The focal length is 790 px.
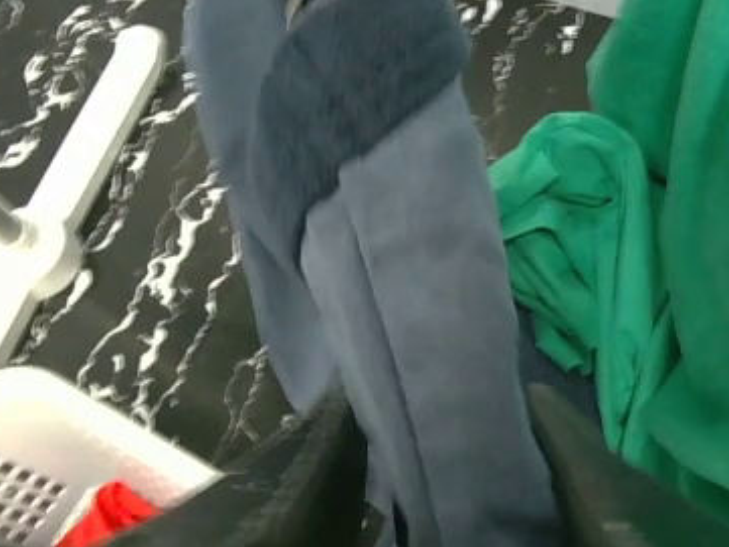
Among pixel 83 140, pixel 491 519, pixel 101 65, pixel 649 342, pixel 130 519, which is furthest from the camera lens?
pixel 101 65

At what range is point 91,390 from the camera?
1.715 ft

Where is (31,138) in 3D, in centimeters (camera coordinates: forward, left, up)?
(61.1, 24.4, 9.9)

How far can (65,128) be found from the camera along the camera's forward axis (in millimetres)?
611

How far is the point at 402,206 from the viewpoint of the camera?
105mm

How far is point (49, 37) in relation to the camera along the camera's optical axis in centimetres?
65.0

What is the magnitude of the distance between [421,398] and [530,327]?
359 mm

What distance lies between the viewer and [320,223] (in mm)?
111

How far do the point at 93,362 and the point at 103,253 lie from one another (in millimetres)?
79

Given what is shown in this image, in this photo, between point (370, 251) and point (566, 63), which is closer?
point (370, 251)

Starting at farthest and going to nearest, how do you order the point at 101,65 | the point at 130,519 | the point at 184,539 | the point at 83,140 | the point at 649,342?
1. the point at 101,65
2. the point at 83,140
3. the point at 130,519
4. the point at 649,342
5. the point at 184,539

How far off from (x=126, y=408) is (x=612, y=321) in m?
0.306

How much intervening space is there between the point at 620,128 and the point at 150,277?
0.322m

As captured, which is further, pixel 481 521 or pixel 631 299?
pixel 631 299

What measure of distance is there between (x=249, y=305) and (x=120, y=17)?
0.278 metres

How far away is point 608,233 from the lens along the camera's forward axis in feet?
1.421

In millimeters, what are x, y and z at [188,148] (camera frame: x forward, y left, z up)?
(591, 126, 90)

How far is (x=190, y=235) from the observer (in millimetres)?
560

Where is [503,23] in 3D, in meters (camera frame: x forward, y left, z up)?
(0.603, -0.107, 0.192)

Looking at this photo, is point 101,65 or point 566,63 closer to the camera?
point 566,63

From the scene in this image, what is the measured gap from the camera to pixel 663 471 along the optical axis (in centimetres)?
37.4

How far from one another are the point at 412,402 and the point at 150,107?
54.8 centimetres

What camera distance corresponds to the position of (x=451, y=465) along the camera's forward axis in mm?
105
